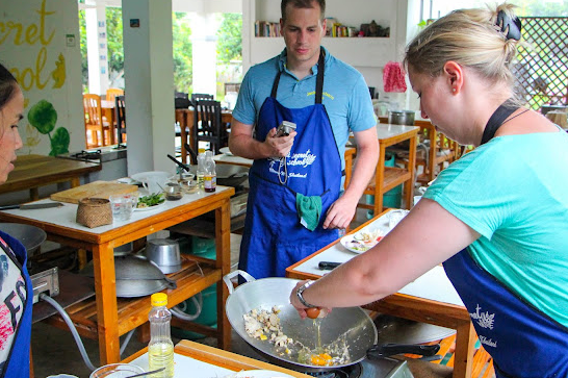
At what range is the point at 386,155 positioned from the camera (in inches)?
251

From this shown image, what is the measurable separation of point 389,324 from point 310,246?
520 millimetres

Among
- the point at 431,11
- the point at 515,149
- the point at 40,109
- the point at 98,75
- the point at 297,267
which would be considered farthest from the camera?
the point at 98,75

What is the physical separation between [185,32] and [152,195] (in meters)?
16.5

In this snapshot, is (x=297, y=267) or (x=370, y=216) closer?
(x=297, y=267)

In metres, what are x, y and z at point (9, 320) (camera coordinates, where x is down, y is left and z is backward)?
(0.28, 0.59, -1.23)

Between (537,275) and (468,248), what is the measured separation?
0.14 m

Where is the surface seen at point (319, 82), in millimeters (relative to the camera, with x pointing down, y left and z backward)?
(-486, -164, -2633)

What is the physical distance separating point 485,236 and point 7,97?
3.49 feet

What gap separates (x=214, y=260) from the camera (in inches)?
125

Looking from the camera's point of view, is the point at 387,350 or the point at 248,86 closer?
the point at 387,350

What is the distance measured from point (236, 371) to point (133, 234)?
3.85 ft

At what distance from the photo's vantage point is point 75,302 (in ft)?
7.91

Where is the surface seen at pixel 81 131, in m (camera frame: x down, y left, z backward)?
(-0.61, 2.17, -6.15)

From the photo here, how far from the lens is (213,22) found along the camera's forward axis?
546 inches

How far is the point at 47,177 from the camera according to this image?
13.2 ft

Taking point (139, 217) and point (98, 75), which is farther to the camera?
point (98, 75)

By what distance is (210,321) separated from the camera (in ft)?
10.9

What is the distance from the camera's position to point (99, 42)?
1178 centimetres

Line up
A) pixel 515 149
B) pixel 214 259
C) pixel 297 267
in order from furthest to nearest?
pixel 214 259, pixel 297 267, pixel 515 149

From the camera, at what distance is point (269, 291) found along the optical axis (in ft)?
6.32

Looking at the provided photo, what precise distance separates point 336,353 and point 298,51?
54.4 inches

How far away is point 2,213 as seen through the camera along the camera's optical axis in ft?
8.20
